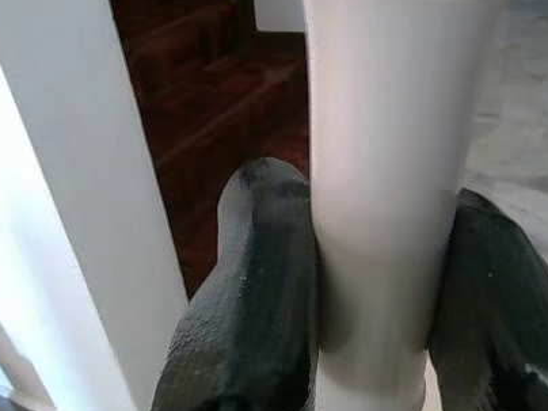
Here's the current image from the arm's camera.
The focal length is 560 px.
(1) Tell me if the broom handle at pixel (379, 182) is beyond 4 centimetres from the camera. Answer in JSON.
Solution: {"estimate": true}
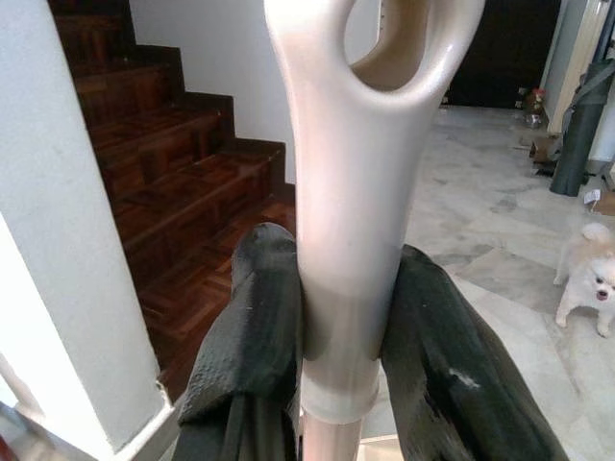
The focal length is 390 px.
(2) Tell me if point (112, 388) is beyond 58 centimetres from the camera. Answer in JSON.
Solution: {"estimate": true}
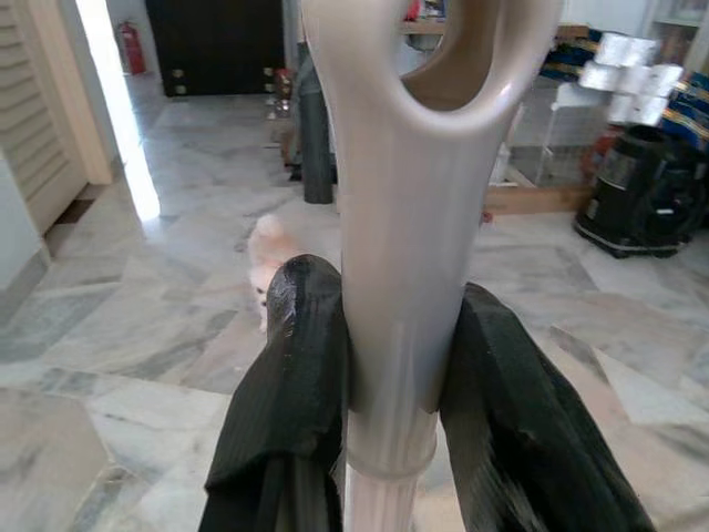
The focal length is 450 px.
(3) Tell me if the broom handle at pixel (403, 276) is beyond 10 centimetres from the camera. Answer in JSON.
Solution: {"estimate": false}
